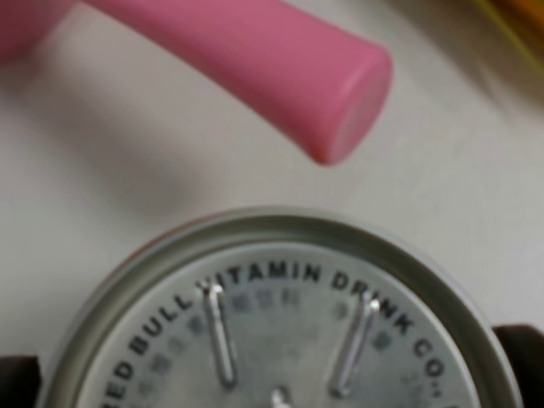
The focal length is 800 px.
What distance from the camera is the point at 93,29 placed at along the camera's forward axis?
0.182 metres

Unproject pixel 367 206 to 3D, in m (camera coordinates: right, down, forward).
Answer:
(0.021, 0.001, 0.176)

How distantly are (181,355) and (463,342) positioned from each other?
0.035 meters

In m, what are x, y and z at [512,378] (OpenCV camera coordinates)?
(0.030, 0.021, 0.101)

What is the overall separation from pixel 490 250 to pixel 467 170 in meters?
0.018

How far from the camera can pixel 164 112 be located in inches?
7.15

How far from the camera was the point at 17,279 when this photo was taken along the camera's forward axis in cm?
17.3

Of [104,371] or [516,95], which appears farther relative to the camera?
[516,95]

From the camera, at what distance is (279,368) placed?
0.100 metres

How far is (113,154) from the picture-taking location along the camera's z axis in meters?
0.180

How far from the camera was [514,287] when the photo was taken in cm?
17.4

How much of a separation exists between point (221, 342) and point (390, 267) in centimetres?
2.3

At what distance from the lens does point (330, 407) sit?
0.326 feet

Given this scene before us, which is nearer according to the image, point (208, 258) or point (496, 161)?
point (208, 258)

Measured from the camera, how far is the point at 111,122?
18.1 centimetres

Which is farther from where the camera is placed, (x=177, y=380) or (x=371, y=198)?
(x=371, y=198)
